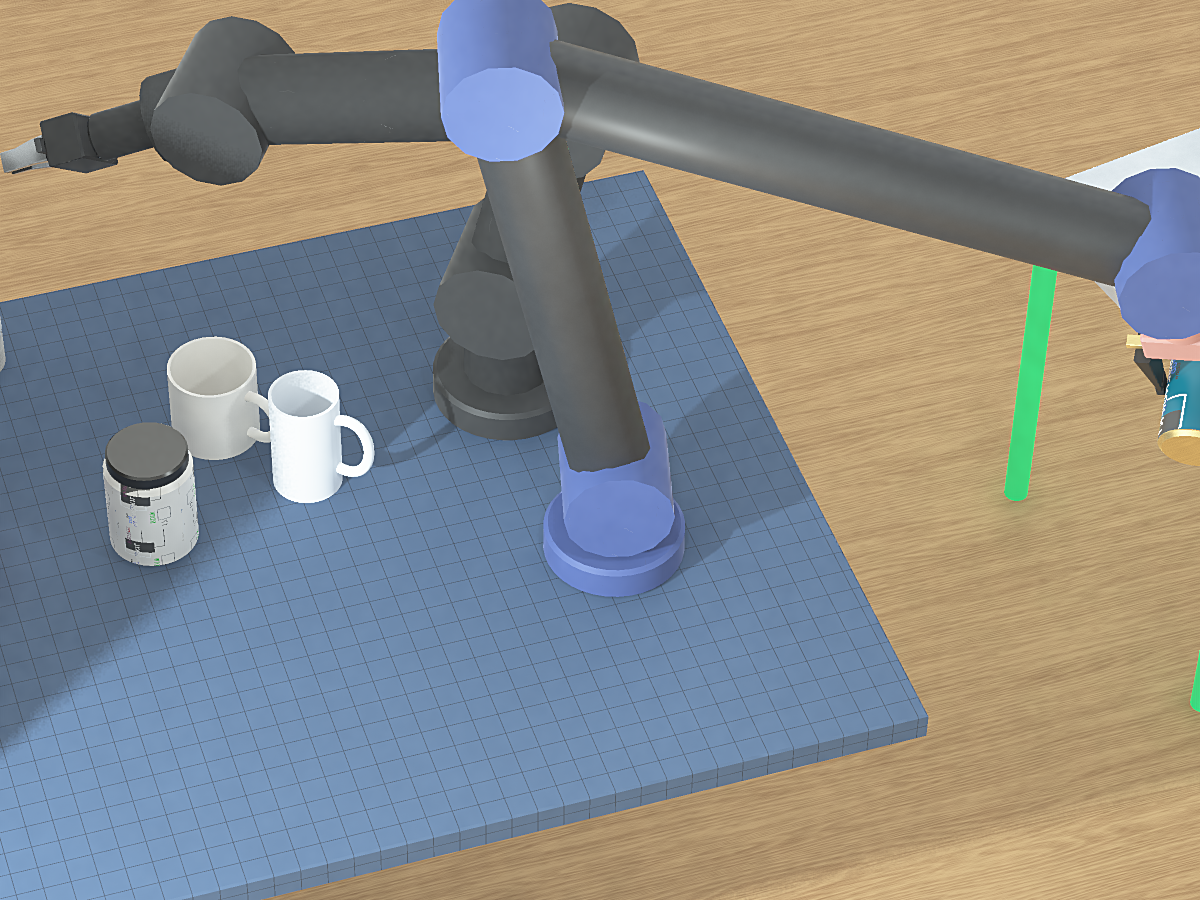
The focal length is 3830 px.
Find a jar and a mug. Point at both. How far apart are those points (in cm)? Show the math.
Jar: at (150, 494), depth ≈ 346.6 cm
Mug: at (310, 437), depth ≈ 353.9 cm
Gap across the image ≈ 14.9 cm
Depth gap = 353.9 - 346.6 = 7.3 cm
Straight-line distance = √(gap across the image² + depth gap²) = √(14.9² + 7.3²) = 16.6 cm
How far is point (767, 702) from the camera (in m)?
3.429
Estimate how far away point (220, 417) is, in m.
3.599
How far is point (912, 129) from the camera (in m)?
5.035
